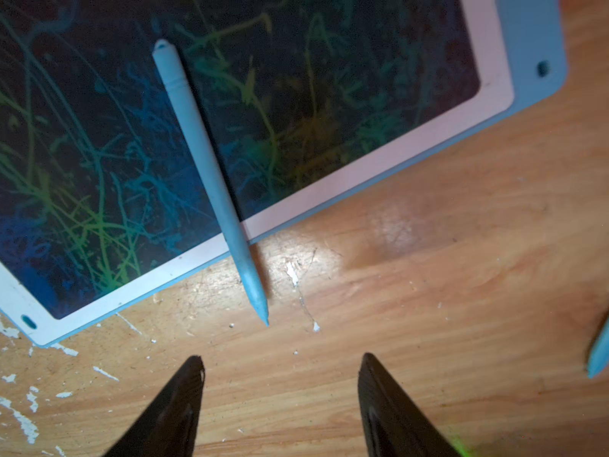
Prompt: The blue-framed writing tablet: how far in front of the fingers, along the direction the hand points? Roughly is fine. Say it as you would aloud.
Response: Forty-three millimetres.

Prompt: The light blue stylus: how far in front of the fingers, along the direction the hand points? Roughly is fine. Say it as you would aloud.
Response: Forty-three millimetres.

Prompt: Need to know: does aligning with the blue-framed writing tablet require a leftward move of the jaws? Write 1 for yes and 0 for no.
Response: 0

